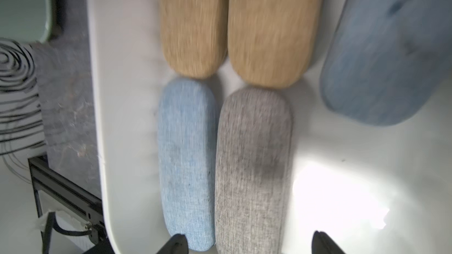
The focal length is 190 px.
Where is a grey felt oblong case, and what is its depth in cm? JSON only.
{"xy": [252, 172], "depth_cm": 14.3}
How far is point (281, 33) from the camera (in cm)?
11.7
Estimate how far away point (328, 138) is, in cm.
14.9
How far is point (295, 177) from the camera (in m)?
0.166
